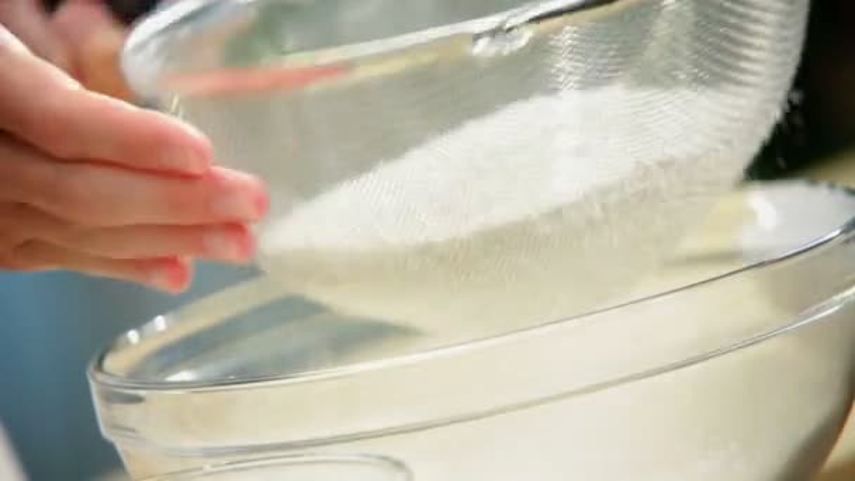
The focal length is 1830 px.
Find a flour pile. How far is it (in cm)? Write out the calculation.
Location: (518, 208)
Edges: (281, 280), (771, 124)
Size in pixels = √((771 - 281)² + (280 - 124)²) = 514 px
Physical size ≈ 15.0 cm
Depth = focal length · physical size / size in pixels = 1830 · 15.0 / 514 = 53.4 cm
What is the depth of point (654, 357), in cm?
45.5
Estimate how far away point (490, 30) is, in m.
0.51
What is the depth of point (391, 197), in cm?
53.5
